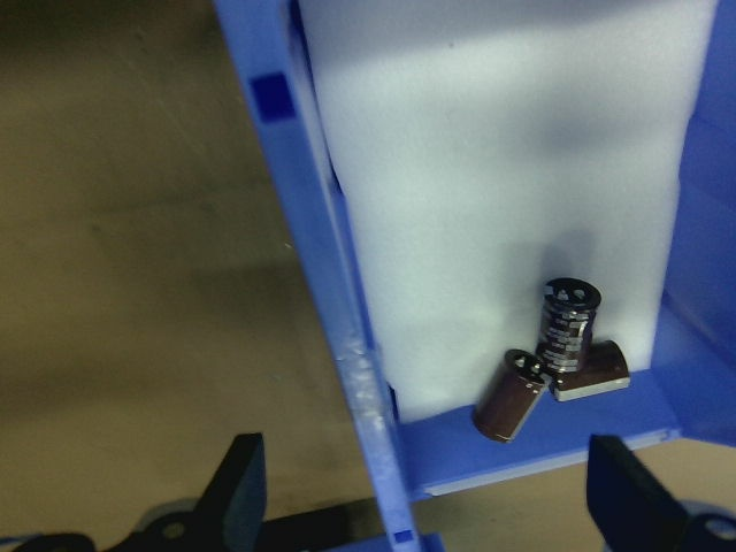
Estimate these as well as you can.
Compared with the spot at pixel (690, 89), is the spot at pixel (179, 416) farther from the camera?
A) No B) Yes
-> B) Yes
What depth would a depth sensor at the camera report for the spot at pixel (654, 212)?
A) 70 mm B) 128 mm C) 38 mm D) 236 mm
-> D) 236 mm
quick q: the spot at pixel (529, 506) under 700 mm from the cam?
A) Yes B) No
-> A) Yes
How far is the spot at pixel (654, 212) from the spot at pixel (690, 89)?
A) 100 mm B) 54 mm
-> B) 54 mm
What's the distance from my viewpoint to the spot at pixel (629, 493)?
A) 242 mm B) 115 mm C) 511 mm
-> B) 115 mm
